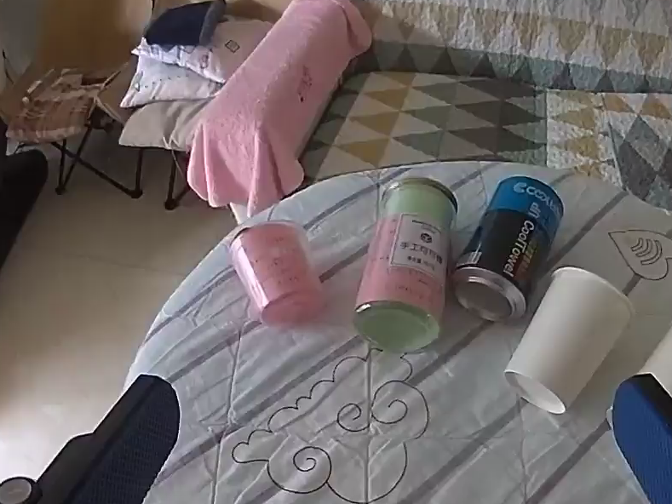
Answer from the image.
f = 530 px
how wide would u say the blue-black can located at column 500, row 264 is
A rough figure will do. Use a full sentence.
The blue-black can located at column 500, row 264 has a width of 6 cm.
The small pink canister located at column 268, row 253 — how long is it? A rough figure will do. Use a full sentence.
In the real world, the longest dimension of the small pink canister located at column 268, row 253 is about 9 cm.
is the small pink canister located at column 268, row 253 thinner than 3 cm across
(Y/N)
N.
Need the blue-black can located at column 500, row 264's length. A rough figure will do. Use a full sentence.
Tip to tip, the blue-black can located at column 500, row 264 measures about 13 cm.
